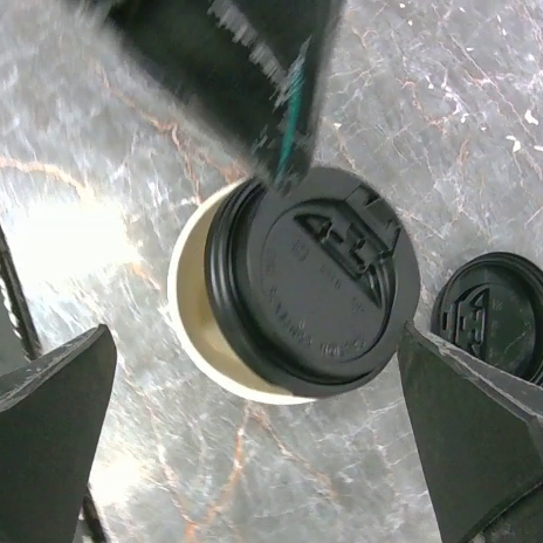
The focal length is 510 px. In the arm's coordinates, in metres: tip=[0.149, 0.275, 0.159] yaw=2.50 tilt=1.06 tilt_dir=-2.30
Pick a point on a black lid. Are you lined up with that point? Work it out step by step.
Black lid: pixel (499, 316)
Spot straight below the gripper: (246, 340)
Error right in the image ≈ 0.177 m
Error up in the image ≈ 0.021 m
Image right, in the arm's axes = (cos(yaw), sin(yaw)) = (cos(2.50), sin(2.50)) = (-0.801, 0.598)
Image up, in the arm's axes = (-sin(yaw), cos(yaw)) = (-0.598, -0.801)
Move = error right × image right + error up × image up = 0.177 × (-0.801, 0.598) + 0.021 × (-0.598, -0.801) = (-0.154, 0.089) m
Target = tip + move = (0.149, 0.275) + (-0.154, 0.089) = (-0.005, 0.364) m
Length of the move = √((-0.154)² + 0.089²) = 0.178 m
Lined up (within 0.02 m)? 0.178 ≥ 0.02, so no
